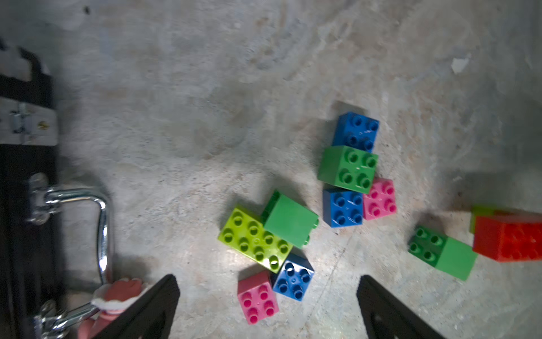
Quick one: lateral offset from the jaws to the loose bricks? In centimeters, please. -> 6.5 centimeters to the right, approximately.
Tool tip moves 6 centimeters along its heading. Still short of the loose bricks afterwards? Answer yes or no. -> Yes
